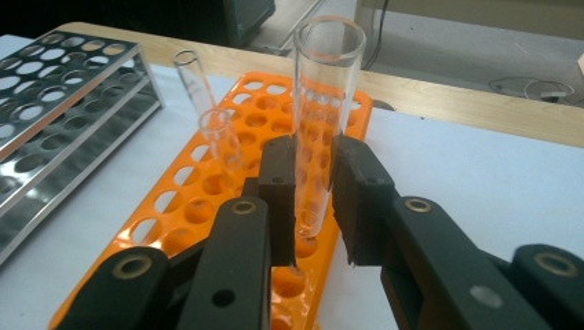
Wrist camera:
depth from camera for the surface at x=98, y=136
A. 48.0 cm
B. 26.8 cm
B. 26.8 cm
Depth reading at the surface at x=83, y=239?
A. 11.6 cm
B. 22.7 cm
C. 5.9 cm
B. 22.7 cm
how far the surface at x=83, y=239 from the surface at x=233, y=205
A. 38.3 cm
B. 12.1 cm
C. 21.6 cm
C. 21.6 cm
Under 20 cm from the camera, the surface at x=395, y=165?
A. Yes
B. No
B. No
How much distance separates the camera from the surface at x=233, y=205?
A. 2.5 cm
B. 7.4 cm
C. 4.3 cm
B. 7.4 cm
From the viewpoint of this shot, is the surface at x=24, y=80 under 34 cm away?
A. No
B. Yes
B. Yes
